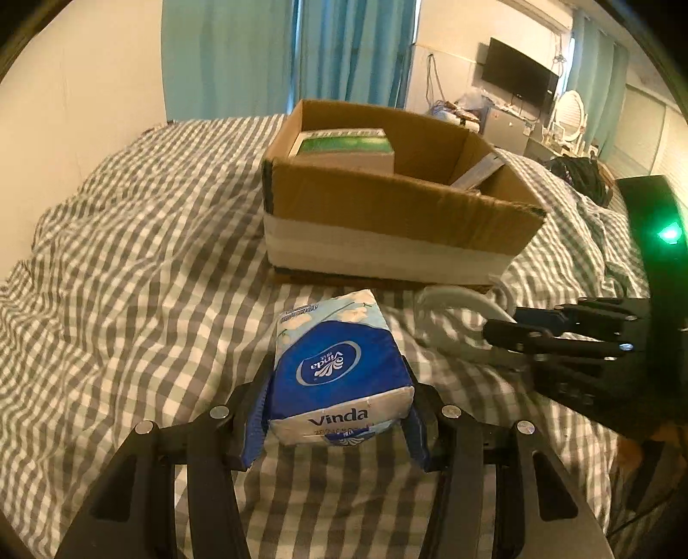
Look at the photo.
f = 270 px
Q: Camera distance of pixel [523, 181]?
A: 18.1 centimeters.
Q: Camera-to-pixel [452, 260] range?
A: 19.2 centimeters.
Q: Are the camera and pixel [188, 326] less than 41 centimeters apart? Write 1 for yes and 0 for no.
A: 1
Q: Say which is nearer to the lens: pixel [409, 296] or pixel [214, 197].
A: Pixel [409, 296].
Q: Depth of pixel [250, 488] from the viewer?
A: 11.5 centimeters.
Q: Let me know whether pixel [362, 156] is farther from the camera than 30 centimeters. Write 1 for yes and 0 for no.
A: 0
